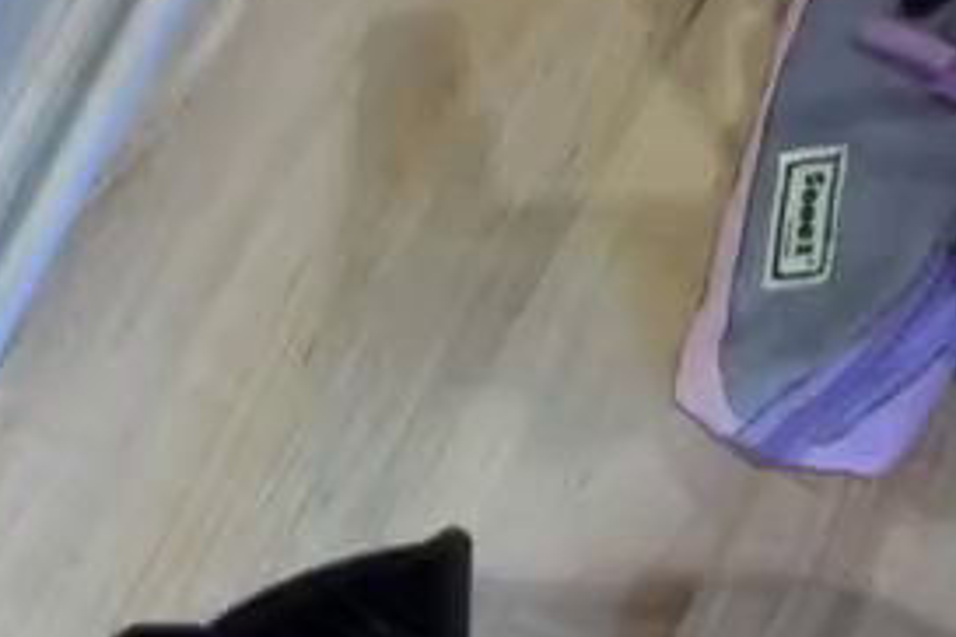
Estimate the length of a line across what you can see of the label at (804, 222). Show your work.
Actual size: about 3.9 cm
Edge pixels: (798, 284), (813, 148)
Size in the image = sqrt((813 - 798)^2 + (284 - 148)^2) = 137 px
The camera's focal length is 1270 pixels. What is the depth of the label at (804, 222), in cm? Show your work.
Distance = focal length * actual size / size in the image = 1270 * 3.9 / 137 = 36.2 cm
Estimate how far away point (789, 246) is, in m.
0.355
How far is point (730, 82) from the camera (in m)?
0.419
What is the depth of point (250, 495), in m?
0.410
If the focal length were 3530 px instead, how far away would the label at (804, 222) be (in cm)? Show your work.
Distance = focal length * actual size / size in the image = 3530 * 3.9 / 137 = 100.5 cm
